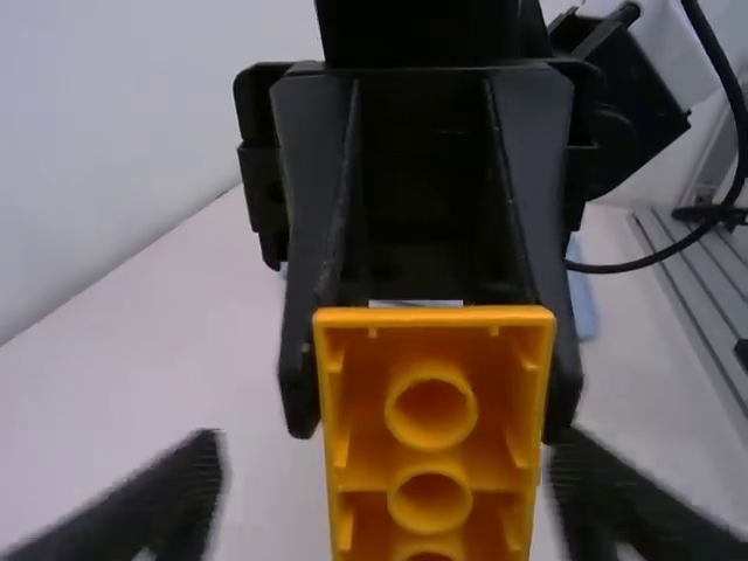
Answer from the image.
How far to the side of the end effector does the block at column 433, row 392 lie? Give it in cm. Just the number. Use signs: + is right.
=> +0.7
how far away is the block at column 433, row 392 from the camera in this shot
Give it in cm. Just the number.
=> 7.2
